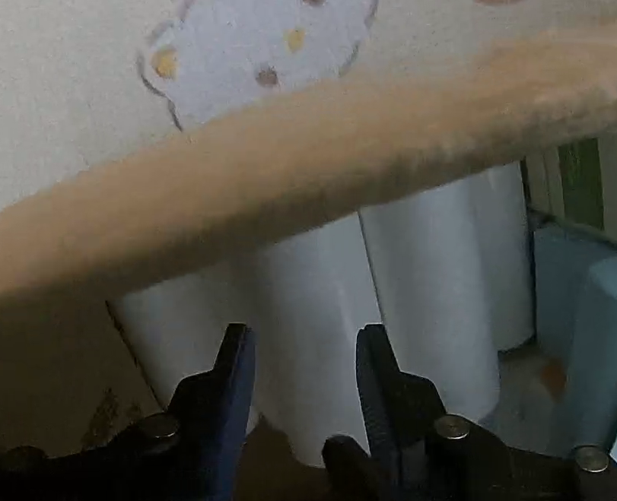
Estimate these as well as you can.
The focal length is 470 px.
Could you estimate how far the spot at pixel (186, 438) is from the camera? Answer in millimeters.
82 mm
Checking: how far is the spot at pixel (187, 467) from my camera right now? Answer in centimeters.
7.6 cm
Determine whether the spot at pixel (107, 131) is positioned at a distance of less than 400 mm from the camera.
yes
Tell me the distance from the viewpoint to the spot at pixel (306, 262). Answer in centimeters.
16.6 cm
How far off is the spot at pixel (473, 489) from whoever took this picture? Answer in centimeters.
6.6 cm
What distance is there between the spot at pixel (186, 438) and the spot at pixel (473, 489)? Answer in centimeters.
5.2 cm
